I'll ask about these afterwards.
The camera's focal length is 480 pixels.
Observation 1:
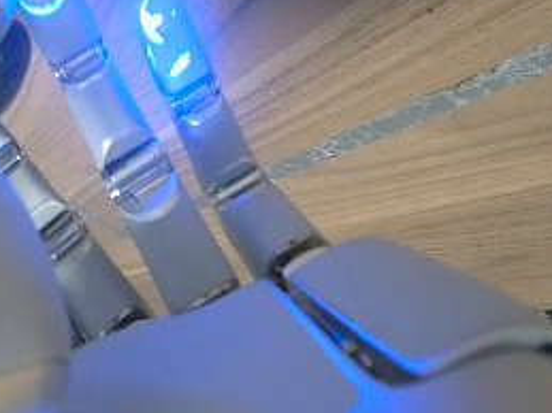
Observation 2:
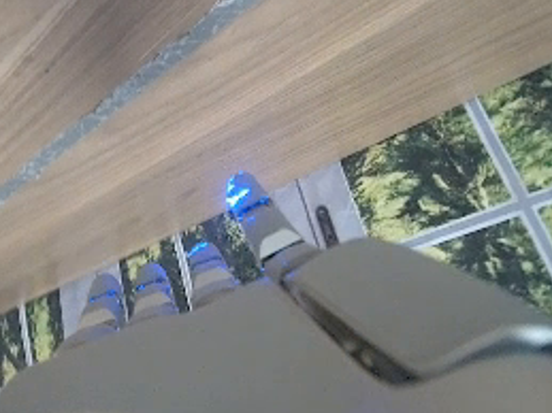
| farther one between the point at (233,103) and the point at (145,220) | the point at (145,220) |
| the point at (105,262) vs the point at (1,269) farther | the point at (105,262) |
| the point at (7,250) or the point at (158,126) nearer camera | the point at (158,126) |
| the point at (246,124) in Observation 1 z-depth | 37cm |
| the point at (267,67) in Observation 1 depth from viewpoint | 32cm |
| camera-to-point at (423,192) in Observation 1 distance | 40cm |
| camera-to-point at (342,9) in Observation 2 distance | 30cm |
